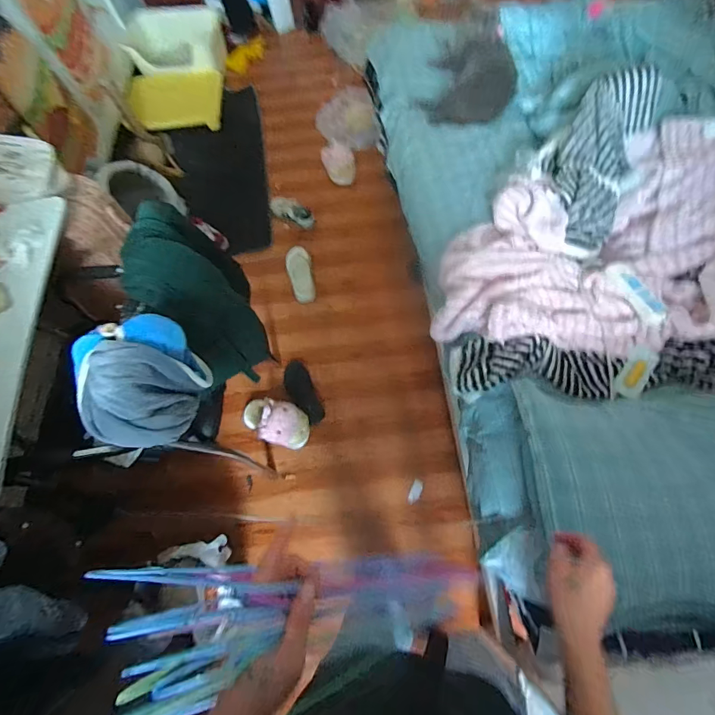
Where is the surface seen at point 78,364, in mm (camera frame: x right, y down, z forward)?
(-429, 7, 661)

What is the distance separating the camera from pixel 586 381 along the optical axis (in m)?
0.88

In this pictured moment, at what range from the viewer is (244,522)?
132.0 centimetres

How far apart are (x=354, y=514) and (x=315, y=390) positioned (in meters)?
0.44

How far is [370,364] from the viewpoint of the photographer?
1.50 meters

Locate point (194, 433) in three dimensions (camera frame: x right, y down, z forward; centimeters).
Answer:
(-40.1, 18.4, 105.7)

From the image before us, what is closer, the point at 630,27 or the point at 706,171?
the point at 706,171

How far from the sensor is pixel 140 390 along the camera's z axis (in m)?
0.66

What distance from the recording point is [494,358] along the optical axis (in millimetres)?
884

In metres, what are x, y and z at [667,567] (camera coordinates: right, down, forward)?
(0.506, 0.339, 0.657)

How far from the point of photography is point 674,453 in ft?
2.35

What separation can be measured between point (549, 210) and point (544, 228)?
0.06m

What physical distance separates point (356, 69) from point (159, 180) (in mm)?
1117

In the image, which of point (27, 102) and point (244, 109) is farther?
point (244, 109)

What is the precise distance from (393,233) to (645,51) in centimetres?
103.8

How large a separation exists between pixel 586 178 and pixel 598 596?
90.4cm

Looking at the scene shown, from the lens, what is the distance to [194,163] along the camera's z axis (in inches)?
82.47

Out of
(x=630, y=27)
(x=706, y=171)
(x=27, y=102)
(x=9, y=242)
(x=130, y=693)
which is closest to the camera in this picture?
(x=130, y=693)

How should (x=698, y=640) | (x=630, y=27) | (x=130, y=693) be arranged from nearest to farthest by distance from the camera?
(x=130, y=693), (x=698, y=640), (x=630, y=27)

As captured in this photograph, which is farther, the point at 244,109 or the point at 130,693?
the point at 244,109

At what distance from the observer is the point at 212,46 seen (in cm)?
211.7

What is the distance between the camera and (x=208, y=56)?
2114 millimetres

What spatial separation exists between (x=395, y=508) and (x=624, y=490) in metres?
0.77
